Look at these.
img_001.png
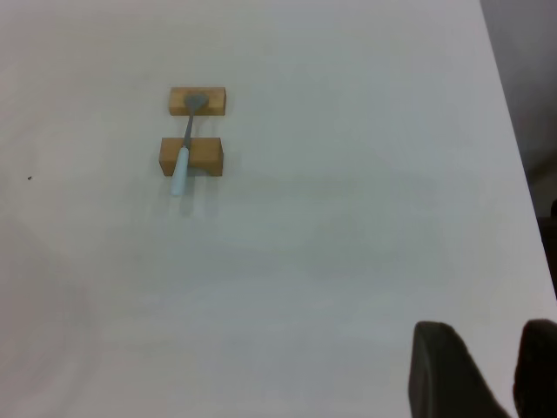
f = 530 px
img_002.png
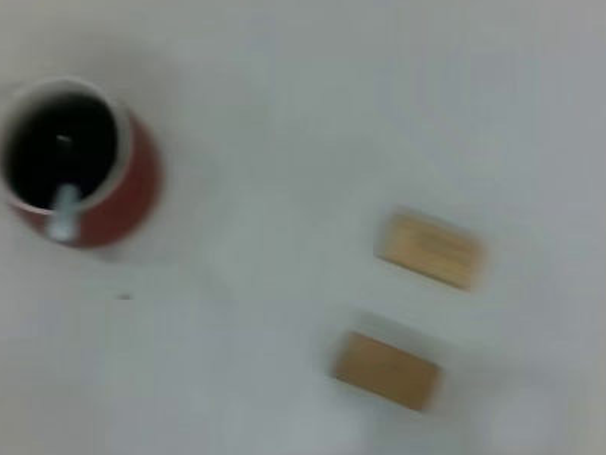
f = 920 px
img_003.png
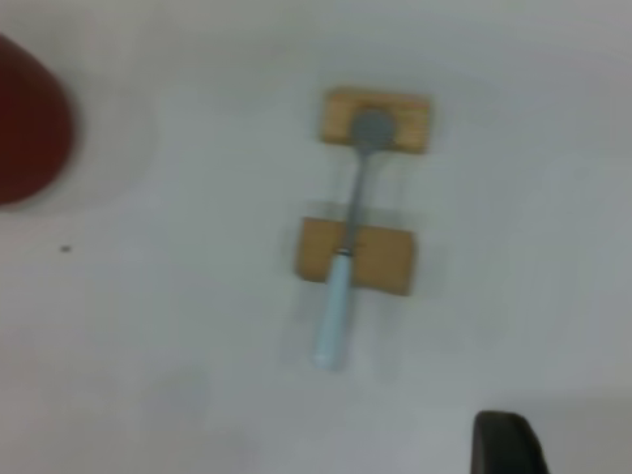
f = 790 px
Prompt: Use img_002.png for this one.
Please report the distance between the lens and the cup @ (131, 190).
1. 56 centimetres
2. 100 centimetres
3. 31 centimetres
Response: 1. 56 centimetres

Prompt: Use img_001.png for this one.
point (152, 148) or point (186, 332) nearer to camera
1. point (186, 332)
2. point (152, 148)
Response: 1. point (186, 332)

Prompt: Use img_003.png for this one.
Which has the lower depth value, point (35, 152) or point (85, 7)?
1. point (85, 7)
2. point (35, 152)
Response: 2. point (35, 152)

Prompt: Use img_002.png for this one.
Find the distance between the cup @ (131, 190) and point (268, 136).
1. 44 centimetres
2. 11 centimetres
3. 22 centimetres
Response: 2. 11 centimetres

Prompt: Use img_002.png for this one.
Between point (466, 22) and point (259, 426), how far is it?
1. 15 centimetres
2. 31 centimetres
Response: 2. 31 centimetres

